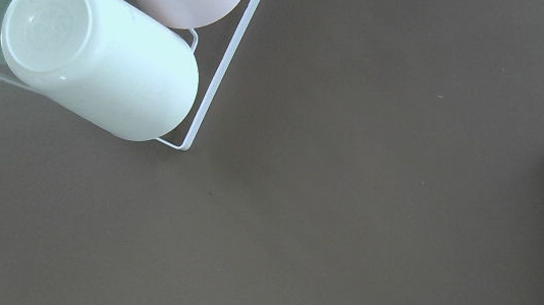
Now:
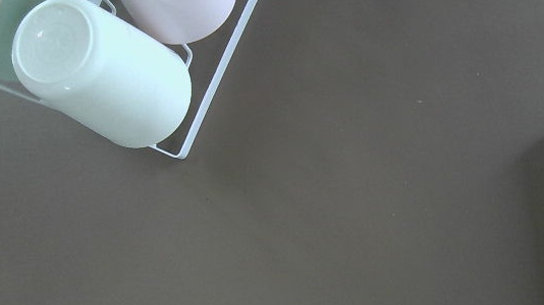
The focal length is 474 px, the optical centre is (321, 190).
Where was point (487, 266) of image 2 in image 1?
[504, 274]
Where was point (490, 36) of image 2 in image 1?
[519, 28]
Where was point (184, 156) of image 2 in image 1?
[188, 147]
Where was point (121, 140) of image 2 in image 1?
[121, 133]
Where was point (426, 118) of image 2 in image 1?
[446, 115]
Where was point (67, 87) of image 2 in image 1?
[63, 77]
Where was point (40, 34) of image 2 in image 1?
[32, 16]
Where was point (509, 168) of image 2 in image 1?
[533, 171]
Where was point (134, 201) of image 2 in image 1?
[134, 193]
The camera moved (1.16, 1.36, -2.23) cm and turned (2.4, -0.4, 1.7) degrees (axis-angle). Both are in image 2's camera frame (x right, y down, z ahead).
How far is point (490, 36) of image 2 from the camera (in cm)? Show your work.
Same point in image 1: (519, 28)
Lens distortion: small
Corrected for the turn = (519, 28) rotated by (-2.4, 0.4, -1.7) degrees = (516, 44)
Disparity in x = 516 - 490 = 26 px
Pixels from centre = 516 - 321 = 195 px
Depth = (focal length · move right - pixels from centre · move ahead) / disparity = (474 · 1.16 - 195 · (-2.23)) / 26 = (549.84 - (-434.85)) / 26 = 984.69 / 26 = 37.9 cm
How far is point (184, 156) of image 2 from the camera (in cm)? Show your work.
Same point in image 1: (188, 147)
Lens distortion: small
Corrected for the turn = (188, 147) rotated by (-2.4, 0.4, -1.7) degrees = (191, 171)
Disparity in y = 171 - 156 = 15 px
Pixels from centre = 171 - 190 = -19 px
Depth = (focal length · move down - pixels from centre · move ahead) / disparity = (474 · 1.36 - (-19) · (-2.23)) / 15 = (644.64 - 42.37) / 15 = 602.27 / 15 = 40.2 cm
